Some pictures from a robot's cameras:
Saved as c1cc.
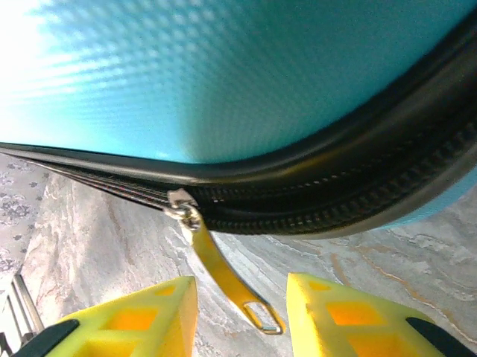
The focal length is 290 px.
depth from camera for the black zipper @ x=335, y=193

6.1 cm

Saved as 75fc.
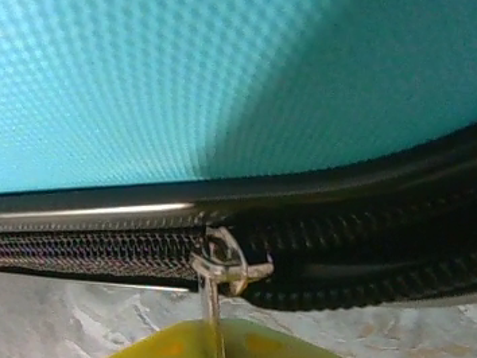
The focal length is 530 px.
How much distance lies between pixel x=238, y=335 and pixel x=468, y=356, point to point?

9.7 cm

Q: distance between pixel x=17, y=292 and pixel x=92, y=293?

6.7 cm

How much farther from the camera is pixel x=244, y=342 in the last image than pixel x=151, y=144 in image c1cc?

2.1 cm

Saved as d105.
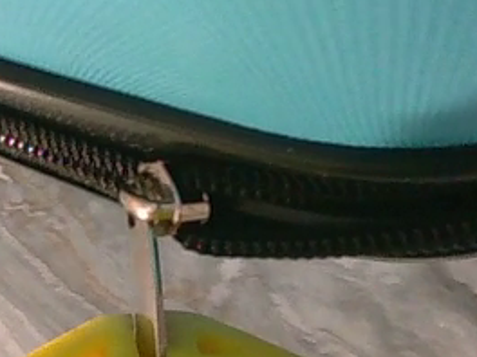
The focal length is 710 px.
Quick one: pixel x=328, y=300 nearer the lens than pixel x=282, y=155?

no

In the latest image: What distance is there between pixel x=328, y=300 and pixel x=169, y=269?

4.5 cm

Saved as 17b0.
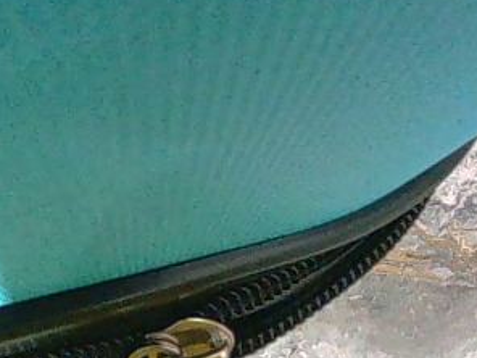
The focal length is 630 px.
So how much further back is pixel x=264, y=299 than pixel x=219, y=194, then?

2.0 cm

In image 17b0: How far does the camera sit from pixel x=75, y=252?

7.1 cm

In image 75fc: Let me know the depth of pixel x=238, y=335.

8.5 cm

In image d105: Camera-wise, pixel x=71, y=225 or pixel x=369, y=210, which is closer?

pixel x=369, y=210

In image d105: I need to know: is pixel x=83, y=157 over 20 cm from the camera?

no

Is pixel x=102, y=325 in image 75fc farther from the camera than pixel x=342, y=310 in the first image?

yes

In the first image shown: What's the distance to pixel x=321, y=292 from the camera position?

7.7 cm

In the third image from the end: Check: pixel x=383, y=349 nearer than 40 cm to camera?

yes

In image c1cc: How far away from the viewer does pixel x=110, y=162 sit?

7.3 cm

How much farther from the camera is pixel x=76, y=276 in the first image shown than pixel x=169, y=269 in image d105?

17.7 cm

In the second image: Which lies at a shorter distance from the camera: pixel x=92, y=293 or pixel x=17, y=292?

pixel x=92, y=293

